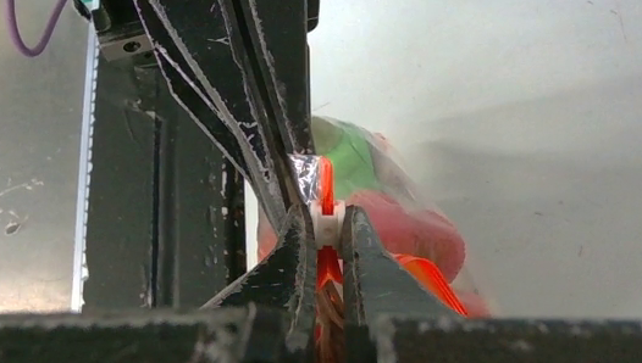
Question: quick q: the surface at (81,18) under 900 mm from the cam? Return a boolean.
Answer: True

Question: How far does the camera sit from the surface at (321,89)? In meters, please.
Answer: 0.430

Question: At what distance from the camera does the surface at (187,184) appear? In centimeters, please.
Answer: 42.8

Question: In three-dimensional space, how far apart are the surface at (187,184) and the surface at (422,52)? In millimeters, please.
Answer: 219

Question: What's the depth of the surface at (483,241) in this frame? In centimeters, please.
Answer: 37.8

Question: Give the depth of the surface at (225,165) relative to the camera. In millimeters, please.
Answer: 427

